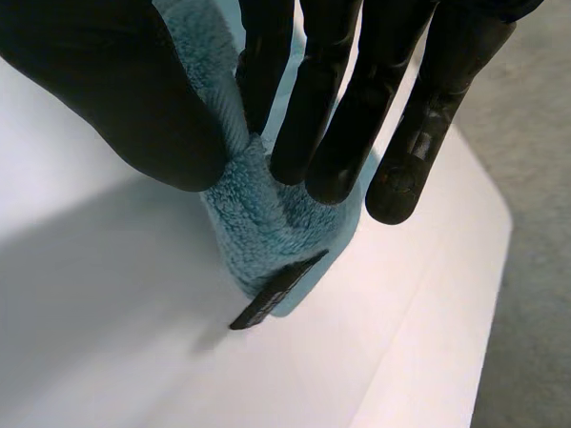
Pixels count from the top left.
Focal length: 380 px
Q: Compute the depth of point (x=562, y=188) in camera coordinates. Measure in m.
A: about 0.662 m
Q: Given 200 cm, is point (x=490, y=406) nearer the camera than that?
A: yes
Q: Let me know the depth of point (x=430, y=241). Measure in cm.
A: about 45.4 cm
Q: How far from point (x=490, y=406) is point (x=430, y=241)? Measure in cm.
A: about 74.0 cm
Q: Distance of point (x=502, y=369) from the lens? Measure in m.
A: about 0.880 m
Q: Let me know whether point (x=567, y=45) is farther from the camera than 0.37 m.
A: yes
